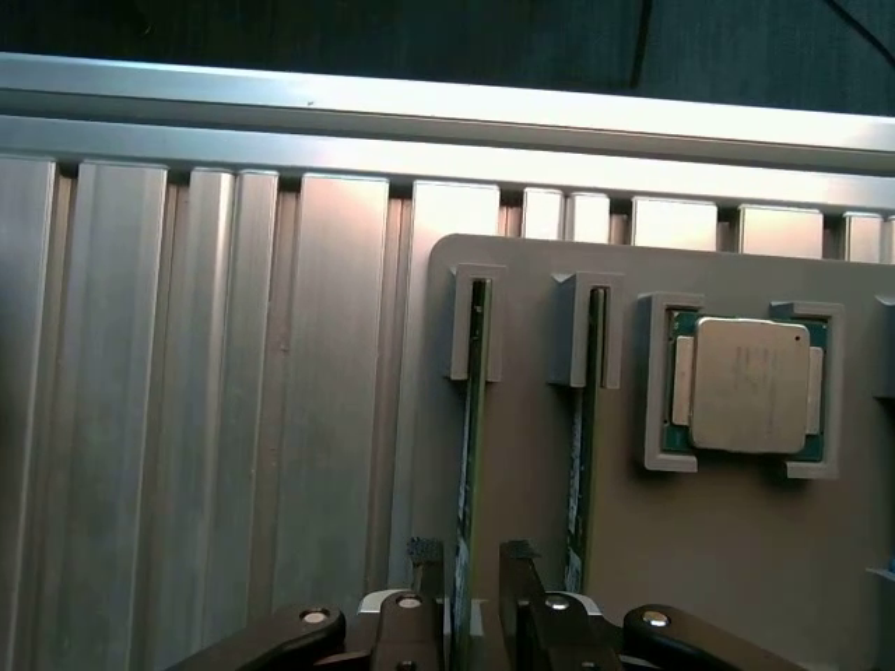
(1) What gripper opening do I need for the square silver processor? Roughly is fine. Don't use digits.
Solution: four centimetres
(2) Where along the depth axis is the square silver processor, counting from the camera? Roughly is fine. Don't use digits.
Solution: eighteen centimetres
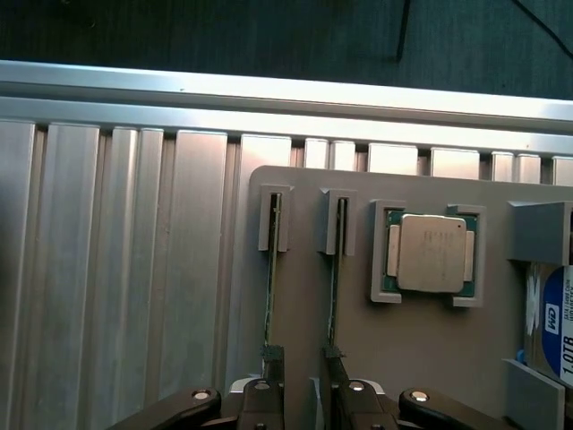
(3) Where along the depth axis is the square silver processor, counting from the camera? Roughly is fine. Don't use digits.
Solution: twenty centimetres
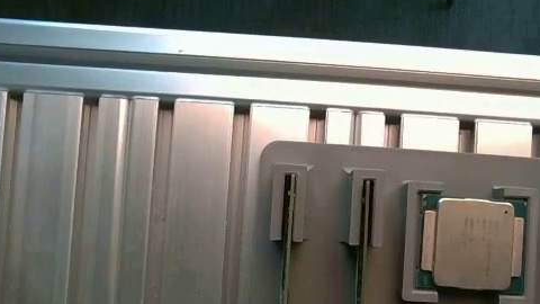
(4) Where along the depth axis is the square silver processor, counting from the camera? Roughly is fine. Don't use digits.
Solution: twenty-one centimetres
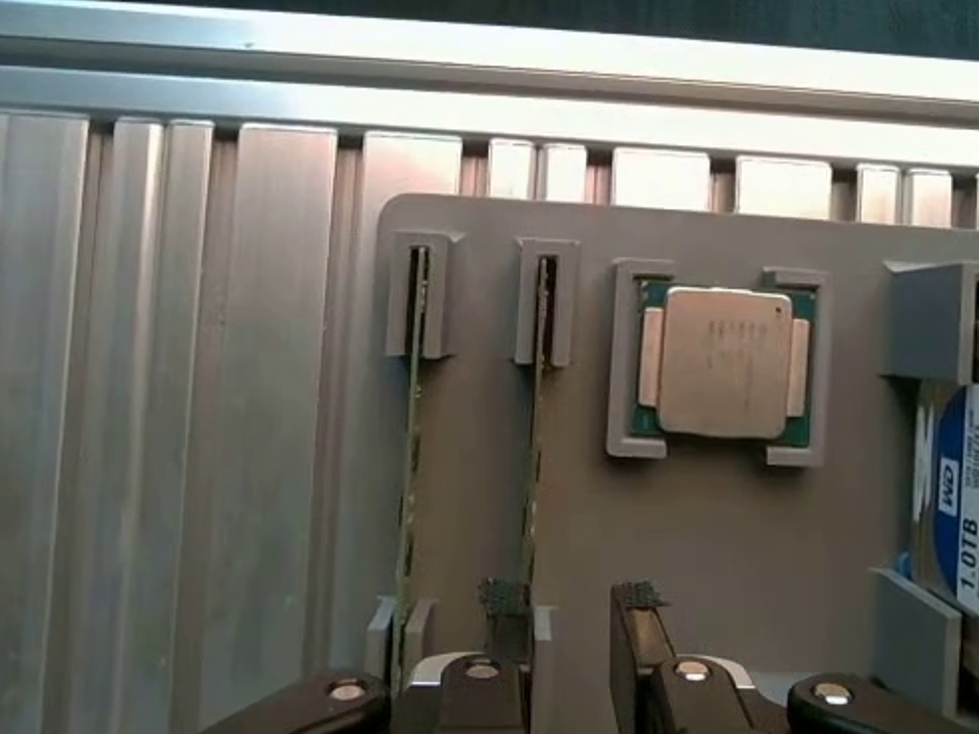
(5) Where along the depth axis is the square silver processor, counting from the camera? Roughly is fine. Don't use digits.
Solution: twenty-three centimetres
